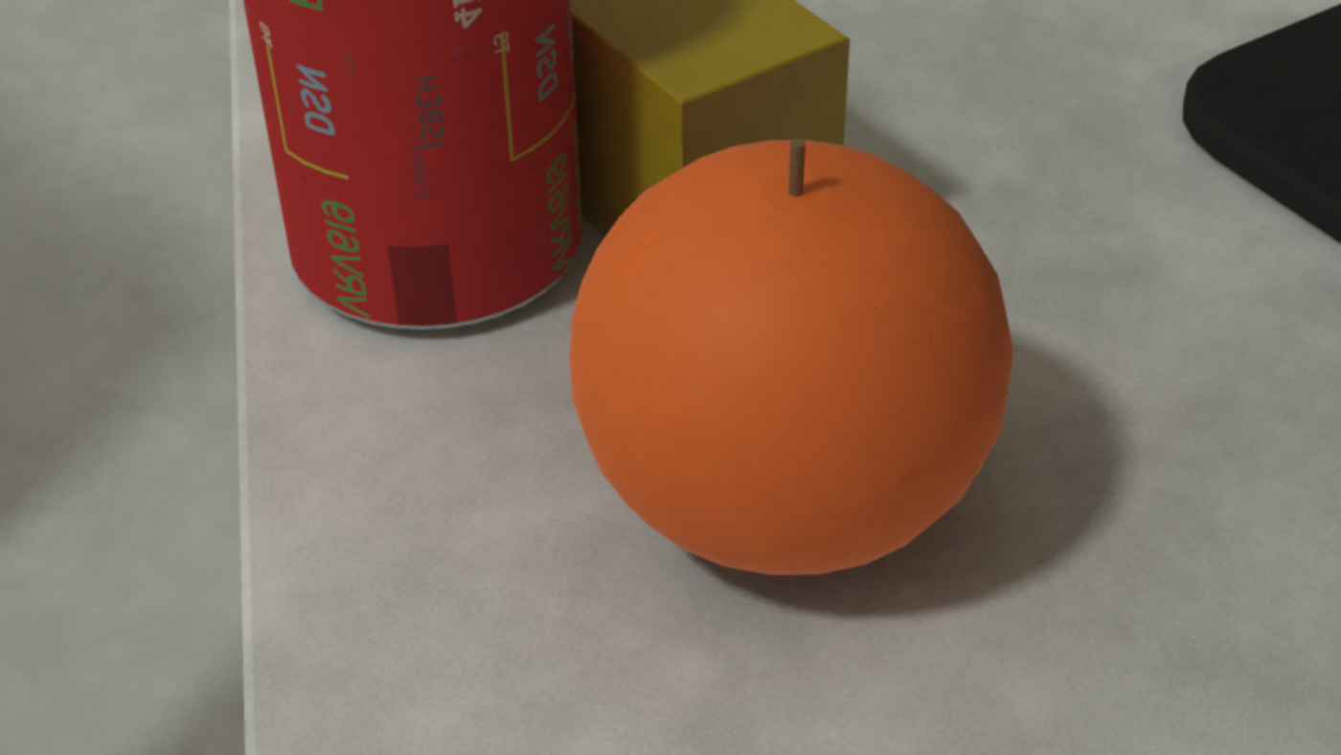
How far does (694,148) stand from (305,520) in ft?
0.355

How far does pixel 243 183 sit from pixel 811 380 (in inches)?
7.75

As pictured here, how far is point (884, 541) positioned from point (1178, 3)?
24.3 cm

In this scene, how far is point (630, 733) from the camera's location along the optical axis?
329 mm

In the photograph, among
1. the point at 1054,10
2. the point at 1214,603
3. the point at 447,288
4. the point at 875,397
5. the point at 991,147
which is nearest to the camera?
the point at 875,397

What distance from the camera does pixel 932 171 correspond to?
1.485 ft

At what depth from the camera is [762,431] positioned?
309 millimetres

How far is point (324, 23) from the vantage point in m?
0.357

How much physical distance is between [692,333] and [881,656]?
73mm

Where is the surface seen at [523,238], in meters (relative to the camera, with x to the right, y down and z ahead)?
(-0.031, -0.029, 0.399)

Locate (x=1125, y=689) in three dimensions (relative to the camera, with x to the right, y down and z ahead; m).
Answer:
(0.081, 0.055, 0.335)

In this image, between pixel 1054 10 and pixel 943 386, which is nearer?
pixel 943 386

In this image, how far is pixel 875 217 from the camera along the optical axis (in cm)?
32.0

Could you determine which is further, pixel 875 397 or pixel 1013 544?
pixel 1013 544

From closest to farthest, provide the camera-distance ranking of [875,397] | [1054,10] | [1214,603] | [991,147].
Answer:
[875,397], [1214,603], [991,147], [1054,10]

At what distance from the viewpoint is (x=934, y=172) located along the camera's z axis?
17.81 inches

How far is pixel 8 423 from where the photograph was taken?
1.300m

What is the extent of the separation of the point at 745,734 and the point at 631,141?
0.136 meters

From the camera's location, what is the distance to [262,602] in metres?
0.353

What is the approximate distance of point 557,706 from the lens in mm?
334

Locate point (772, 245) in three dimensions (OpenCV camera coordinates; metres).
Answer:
(0.017, -0.022, 0.314)

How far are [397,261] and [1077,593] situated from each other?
15.2 cm
